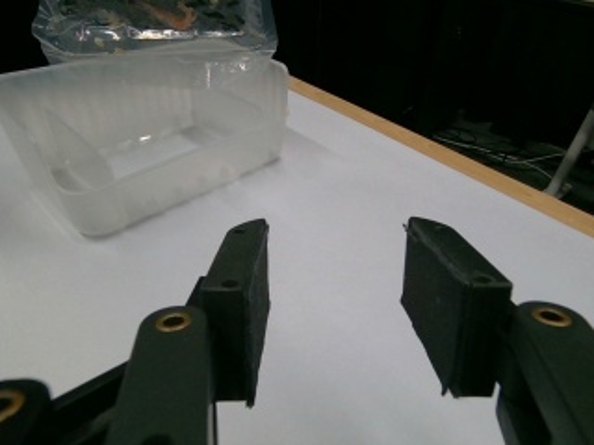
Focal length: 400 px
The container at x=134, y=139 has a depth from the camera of 44 cm.
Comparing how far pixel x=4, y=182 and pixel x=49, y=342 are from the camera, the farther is pixel x=4, y=182.
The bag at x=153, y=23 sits 33 cm from the camera.
